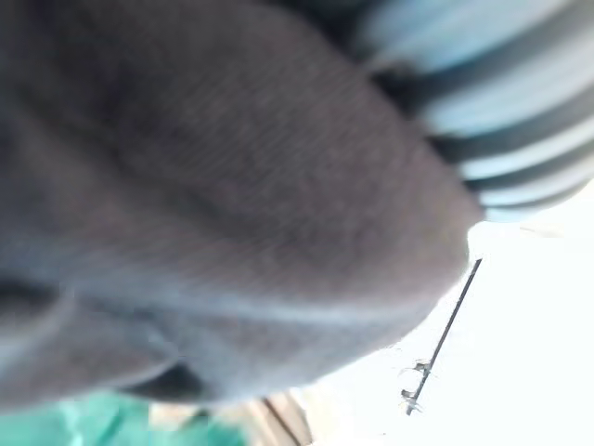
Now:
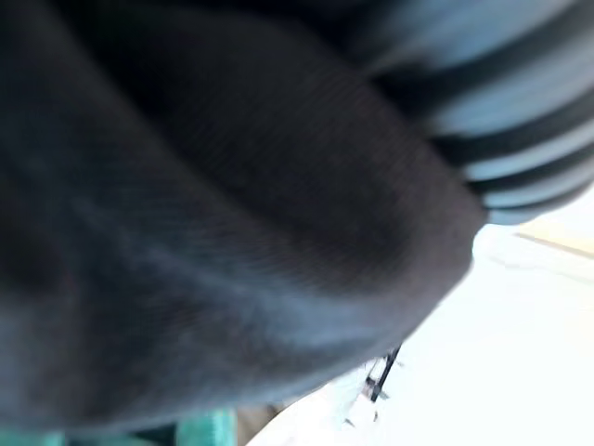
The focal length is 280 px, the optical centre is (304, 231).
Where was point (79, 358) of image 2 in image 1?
out of view
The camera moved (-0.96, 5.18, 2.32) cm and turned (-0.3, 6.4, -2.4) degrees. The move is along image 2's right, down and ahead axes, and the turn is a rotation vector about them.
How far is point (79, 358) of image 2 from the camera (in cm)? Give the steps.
In image 1: out of view, so can't triangulate
Depth by eye ≈ 6.1 cm
